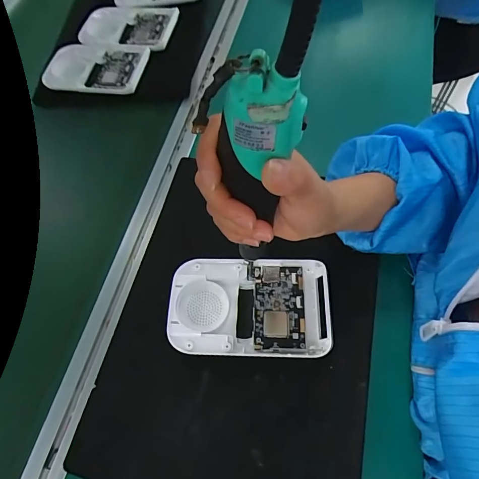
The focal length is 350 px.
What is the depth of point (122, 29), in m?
0.547
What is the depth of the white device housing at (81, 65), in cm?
52.3
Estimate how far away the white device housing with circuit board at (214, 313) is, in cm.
34.8
